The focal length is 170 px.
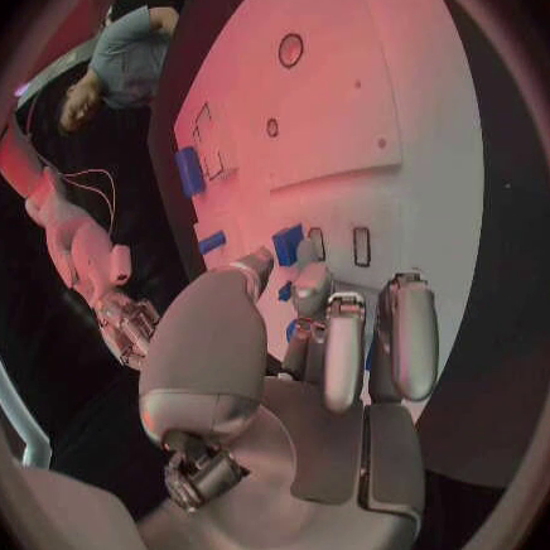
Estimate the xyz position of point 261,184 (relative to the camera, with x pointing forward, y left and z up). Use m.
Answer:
(0.156, 0.013, 0.069)

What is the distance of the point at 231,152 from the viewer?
0.16 metres

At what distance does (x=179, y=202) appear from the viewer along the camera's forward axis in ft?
1.11

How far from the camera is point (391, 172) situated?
83 millimetres

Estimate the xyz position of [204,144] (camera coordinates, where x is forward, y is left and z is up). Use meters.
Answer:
(0.174, 0.084, 0.127)

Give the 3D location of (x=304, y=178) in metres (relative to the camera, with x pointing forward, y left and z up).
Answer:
(0.120, -0.022, 0.058)

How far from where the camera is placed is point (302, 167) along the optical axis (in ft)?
0.39

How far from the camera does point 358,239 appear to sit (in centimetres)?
10.9

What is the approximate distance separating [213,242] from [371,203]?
18.7 centimetres

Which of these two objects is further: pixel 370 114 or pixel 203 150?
pixel 203 150

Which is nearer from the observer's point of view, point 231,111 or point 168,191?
point 231,111

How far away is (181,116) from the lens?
0.21m

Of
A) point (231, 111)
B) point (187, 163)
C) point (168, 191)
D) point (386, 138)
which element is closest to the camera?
point (386, 138)

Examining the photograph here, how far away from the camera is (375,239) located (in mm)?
102

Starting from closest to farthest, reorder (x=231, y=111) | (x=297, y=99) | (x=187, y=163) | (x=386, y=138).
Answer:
(x=386, y=138)
(x=297, y=99)
(x=231, y=111)
(x=187, y=163)

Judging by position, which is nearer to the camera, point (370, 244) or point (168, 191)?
point (370, 244)

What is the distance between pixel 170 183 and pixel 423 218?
451mm

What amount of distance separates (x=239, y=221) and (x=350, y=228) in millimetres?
134

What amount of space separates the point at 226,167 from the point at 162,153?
31.5 cm

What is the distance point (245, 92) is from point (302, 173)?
0.286 ft

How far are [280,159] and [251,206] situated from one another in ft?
0.20

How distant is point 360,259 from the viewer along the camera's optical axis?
0.372ft

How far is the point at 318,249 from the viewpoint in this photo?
132mm
